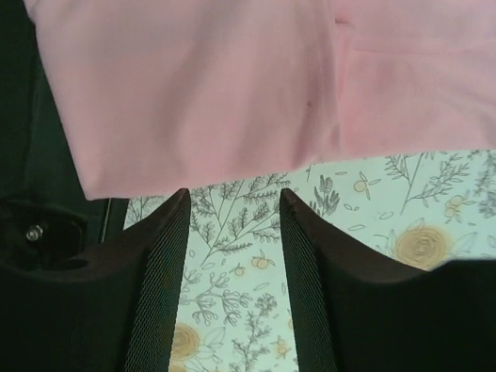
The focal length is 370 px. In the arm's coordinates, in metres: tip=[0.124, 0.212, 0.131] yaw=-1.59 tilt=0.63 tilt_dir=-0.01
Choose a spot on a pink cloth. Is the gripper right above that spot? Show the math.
Pink cloth: pixel (216, 51)
Going straight down, the gripper lands at: (237, 140)
Error right in the picture ≈ -0.013 m
Error up in the picture ≈ 0.060 m
Picture right, in the arm's axes = (cos(yaw), sin(yaw)) = (cos(-1.59), sin(-1.59)) = (-0.019, -1.000)
Picture up, in the arm's axes = (-sin(yaw), cos(yaw)) = (1.000, -0.019)
Move = error right × picture right + error up × picture up = -0.013 × (-0.019, -1.000) + 0.060 × (1.000, -0.019) = (0.060, 0.012) m
Target = tip + move = (0.124, 0.212) + (0.060, 0.012) = (0.184, 0.224) m
Distance to move = √(0.060² + 0.012²) = 0.061 m
Lined up (within 0.02 m)? 0.061 ≥ 0.02, so no
